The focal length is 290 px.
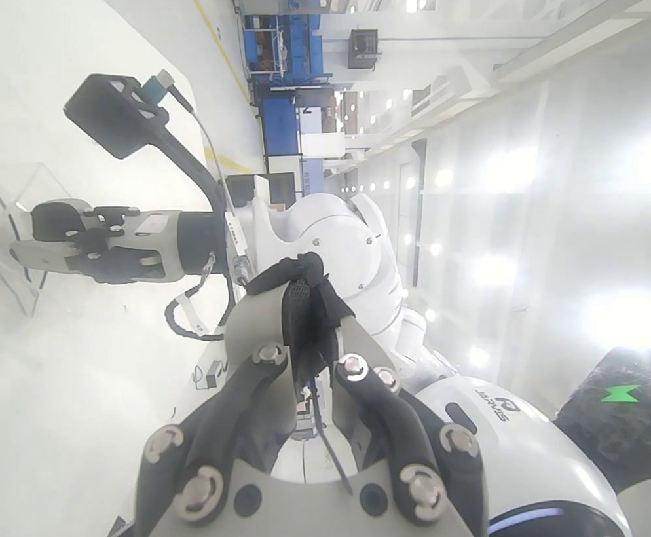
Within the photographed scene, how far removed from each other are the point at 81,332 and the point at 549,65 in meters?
5.744

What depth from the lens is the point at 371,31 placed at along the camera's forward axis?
4.491m

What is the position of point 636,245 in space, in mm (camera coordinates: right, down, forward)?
(3383, -224, 3303)

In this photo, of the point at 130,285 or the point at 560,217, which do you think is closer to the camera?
the point at 130,285

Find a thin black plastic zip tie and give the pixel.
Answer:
(320, 428)

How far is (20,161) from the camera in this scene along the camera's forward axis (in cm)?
26.3

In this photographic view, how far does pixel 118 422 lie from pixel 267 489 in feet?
1.315

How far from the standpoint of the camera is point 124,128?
175mm

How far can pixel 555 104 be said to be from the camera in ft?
13.497

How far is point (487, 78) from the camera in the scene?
4788mm

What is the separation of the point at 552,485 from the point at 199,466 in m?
0.507

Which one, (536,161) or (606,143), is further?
(536,161)

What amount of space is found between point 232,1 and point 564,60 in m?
4.430

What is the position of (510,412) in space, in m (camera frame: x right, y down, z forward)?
(0.288, 0.228, 0.444)

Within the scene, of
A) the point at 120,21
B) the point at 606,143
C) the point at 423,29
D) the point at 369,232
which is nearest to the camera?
the point at 369,232

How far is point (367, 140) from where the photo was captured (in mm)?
6394

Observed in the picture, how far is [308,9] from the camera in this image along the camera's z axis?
170.14 inches

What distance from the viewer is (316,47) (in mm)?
4624
